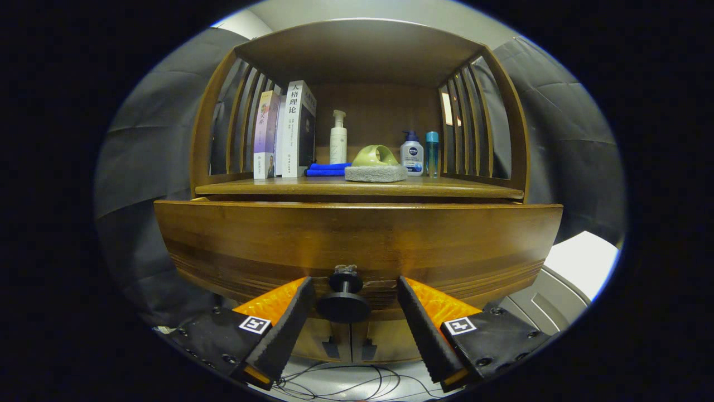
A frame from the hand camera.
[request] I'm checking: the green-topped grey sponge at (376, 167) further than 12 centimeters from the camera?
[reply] Yes.
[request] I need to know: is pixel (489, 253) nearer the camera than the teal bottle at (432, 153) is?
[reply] Yes.
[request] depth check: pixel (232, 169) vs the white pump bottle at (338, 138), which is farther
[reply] The white pump bottle at (338, 138).
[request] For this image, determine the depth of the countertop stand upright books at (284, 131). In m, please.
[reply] Approximately 0.328 meters.
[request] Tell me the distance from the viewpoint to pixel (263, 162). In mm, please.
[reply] Approximately 336 millimeters.
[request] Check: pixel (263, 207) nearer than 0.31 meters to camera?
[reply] Yes.
